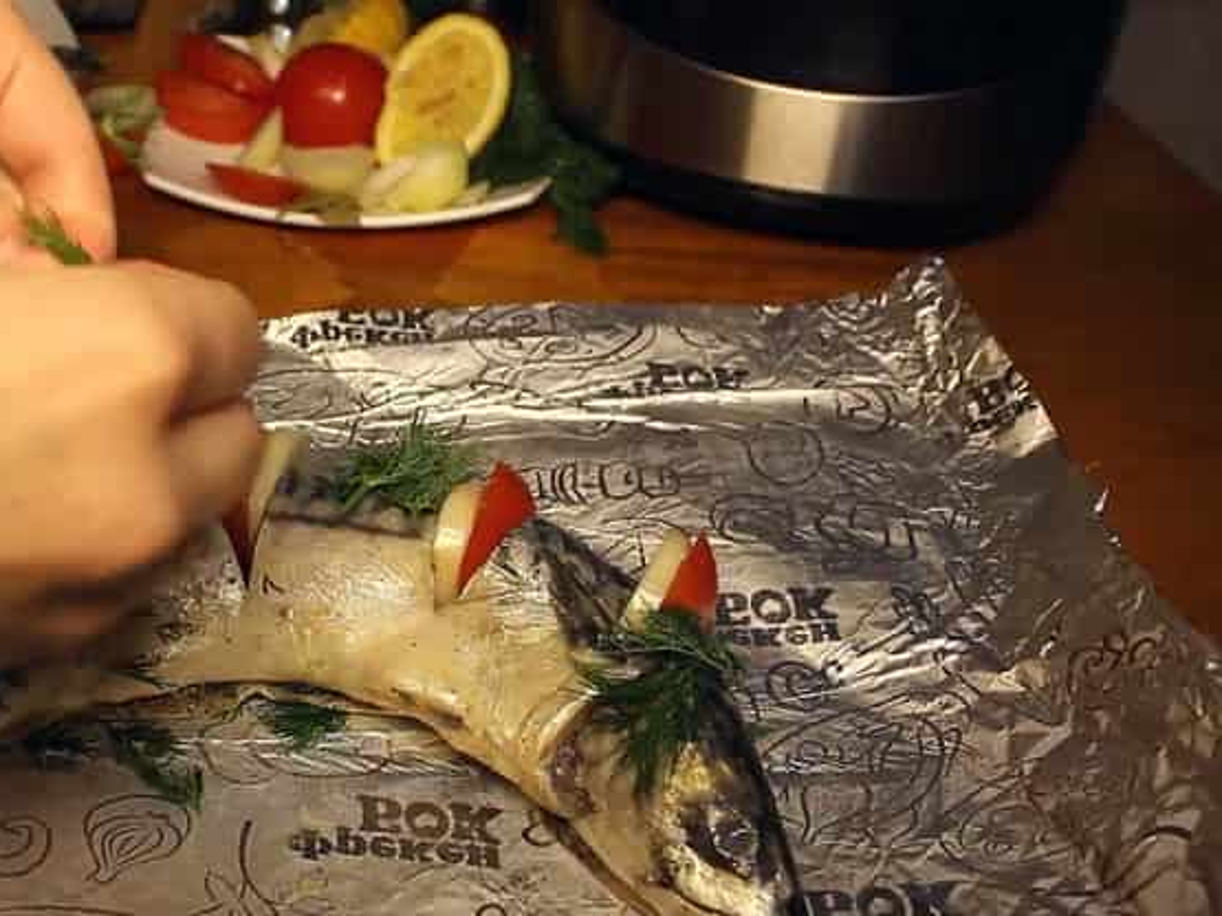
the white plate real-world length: 16 centimetres
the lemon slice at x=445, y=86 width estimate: 5 centimetres
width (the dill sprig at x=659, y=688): 4 centimetres
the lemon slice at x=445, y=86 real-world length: 7 centimetres
